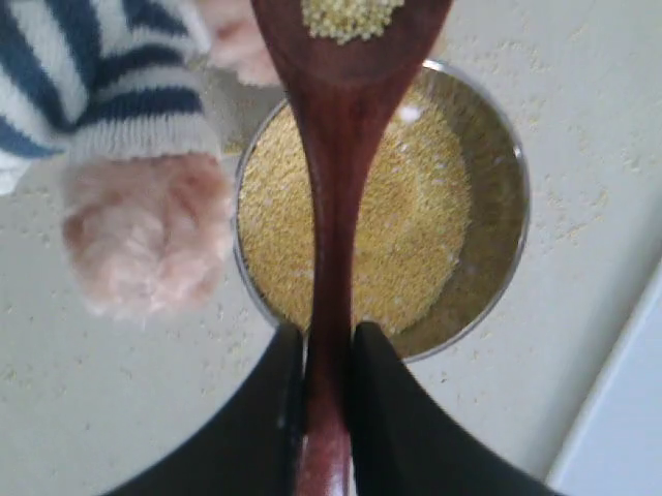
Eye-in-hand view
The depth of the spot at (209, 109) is 26 centimeters.
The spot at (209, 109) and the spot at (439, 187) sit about 12 centimeters from each other.
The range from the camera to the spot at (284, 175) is 23 centimeters.
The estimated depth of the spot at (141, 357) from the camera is 28 centimeters.
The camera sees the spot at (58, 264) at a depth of 26 centimeters.
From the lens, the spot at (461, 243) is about 27 centimeters away.
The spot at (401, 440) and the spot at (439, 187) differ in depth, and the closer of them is the spot at (401, 440).
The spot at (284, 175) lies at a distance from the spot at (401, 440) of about 17 centimeters.
